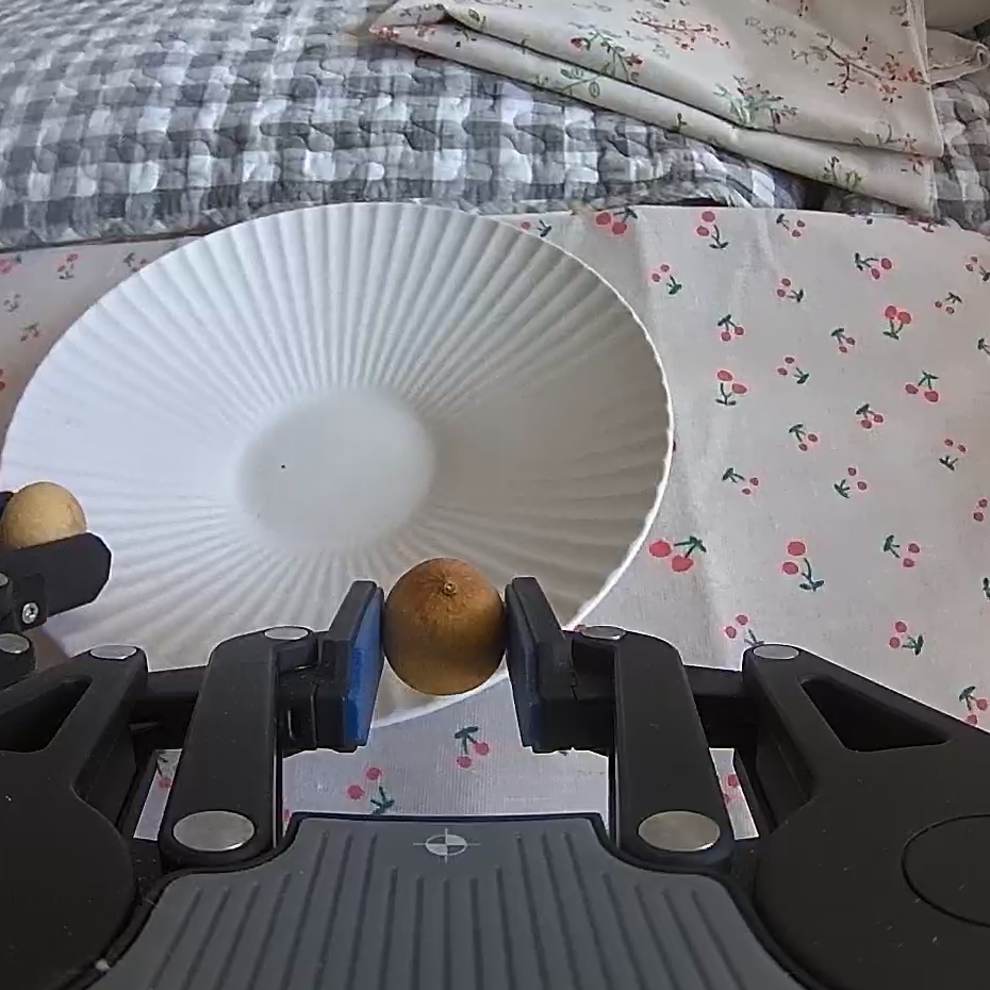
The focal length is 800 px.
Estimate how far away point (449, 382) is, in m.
0.283
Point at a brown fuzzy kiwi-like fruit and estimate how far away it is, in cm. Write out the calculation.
Position in the image: (444, 615)
Edges: (443, 558), (443, 694)
Apparent size = 694 − 558 = 136 px
Real size ≈ 2.3 cm
Distance from the camera = focal length × real size ÷ apparent size = 800 × 2.3 ÷ 136 = 13.5 cm
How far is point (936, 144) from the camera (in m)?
0.329
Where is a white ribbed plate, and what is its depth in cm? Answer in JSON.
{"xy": [326, 399], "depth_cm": 29.1}
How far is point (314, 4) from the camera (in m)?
0.454
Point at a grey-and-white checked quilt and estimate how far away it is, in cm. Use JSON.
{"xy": [178, 78], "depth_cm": 39.0}
